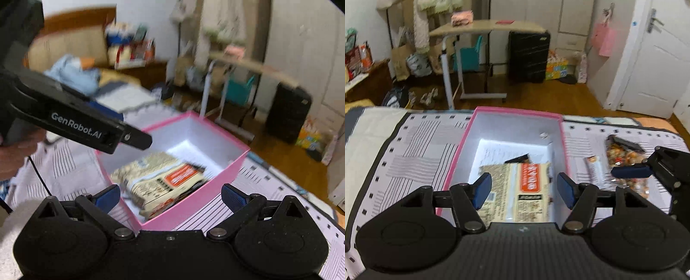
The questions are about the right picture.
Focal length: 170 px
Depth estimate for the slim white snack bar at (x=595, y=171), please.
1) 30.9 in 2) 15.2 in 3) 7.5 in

2)

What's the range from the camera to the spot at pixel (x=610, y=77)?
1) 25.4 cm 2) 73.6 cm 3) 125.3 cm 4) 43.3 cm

3)

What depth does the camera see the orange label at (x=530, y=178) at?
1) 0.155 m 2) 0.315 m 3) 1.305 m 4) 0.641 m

2)

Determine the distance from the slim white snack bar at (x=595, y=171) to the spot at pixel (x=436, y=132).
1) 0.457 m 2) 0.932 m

1)

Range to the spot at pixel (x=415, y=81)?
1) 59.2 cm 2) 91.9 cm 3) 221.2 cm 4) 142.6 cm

4)

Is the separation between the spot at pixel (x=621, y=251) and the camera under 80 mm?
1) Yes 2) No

1)

